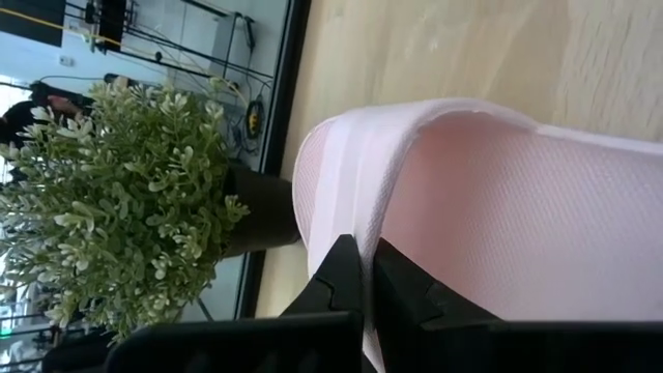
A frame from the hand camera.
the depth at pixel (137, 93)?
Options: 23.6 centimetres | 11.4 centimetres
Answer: 23.6 centimetres
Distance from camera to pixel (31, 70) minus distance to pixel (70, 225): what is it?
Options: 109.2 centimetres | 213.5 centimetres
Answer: 213.5 centimetres
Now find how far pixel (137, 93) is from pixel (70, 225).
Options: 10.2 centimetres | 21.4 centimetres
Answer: 10.2 centimetres
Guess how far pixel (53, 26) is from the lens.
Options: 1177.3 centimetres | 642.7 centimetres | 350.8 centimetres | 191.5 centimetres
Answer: 191.5 centimetres
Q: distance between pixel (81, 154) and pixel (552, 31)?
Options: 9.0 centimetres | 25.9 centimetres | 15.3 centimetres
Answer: 25.9 centimetres
